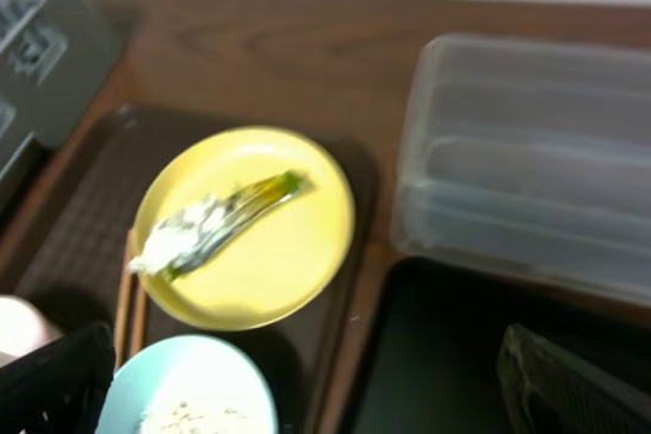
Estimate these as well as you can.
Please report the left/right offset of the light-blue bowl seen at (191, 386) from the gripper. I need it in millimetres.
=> 81 left
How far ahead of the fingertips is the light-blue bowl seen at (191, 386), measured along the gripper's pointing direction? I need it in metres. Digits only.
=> 0.133
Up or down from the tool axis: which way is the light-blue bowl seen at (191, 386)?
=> down
